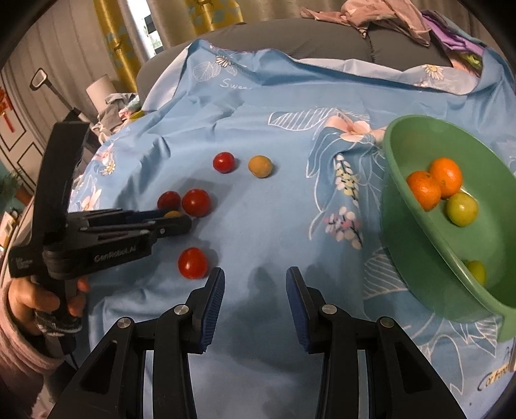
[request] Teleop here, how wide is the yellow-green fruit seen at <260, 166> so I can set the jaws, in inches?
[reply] I'd put it at 1.1 in.
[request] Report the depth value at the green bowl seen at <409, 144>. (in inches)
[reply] Its depth is about 5.8 in.
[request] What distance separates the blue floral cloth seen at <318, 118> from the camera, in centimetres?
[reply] It's 23.3 cm away.
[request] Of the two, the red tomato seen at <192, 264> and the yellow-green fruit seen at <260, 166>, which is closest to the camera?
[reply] The closer one is the red tomato.
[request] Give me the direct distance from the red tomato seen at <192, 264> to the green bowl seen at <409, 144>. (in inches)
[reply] Approximately 9.4 in.
